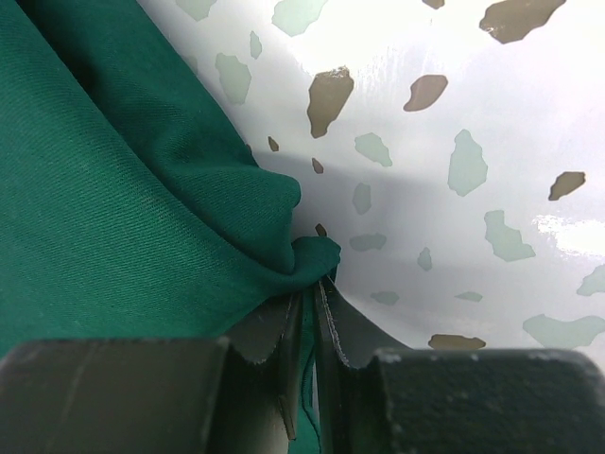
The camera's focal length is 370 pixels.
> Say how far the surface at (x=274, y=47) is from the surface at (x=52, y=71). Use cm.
Looks like 6.7cm.
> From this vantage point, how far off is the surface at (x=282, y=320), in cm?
9.5cm or so.
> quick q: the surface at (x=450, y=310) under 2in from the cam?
no
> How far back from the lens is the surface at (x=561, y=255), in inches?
It's 4.4in away.
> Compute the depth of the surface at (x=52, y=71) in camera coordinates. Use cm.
Approximately 9.9cm.
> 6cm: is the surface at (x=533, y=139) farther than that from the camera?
yes
